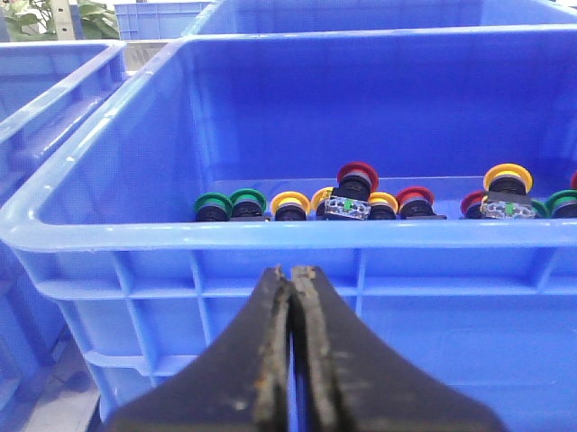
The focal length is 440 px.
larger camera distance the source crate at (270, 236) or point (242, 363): The source crate at (270, 236).
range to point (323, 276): 11 cm.
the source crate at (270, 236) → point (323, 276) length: 5 cm.
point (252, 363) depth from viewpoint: 7 cm.
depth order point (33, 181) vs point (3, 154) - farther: Point (3, 154).
